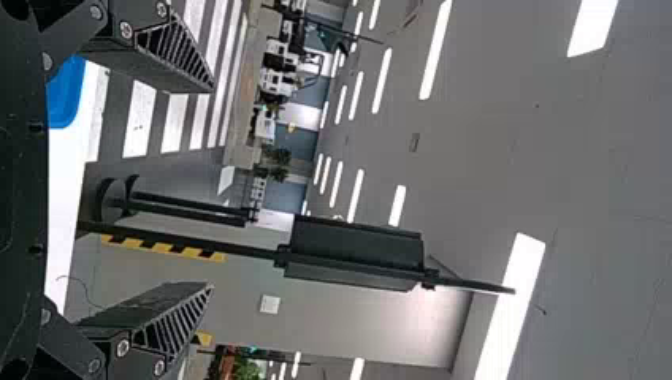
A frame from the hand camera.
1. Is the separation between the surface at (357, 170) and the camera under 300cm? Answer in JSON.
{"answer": false}
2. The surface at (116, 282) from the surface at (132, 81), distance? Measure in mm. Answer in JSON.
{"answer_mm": 1300}
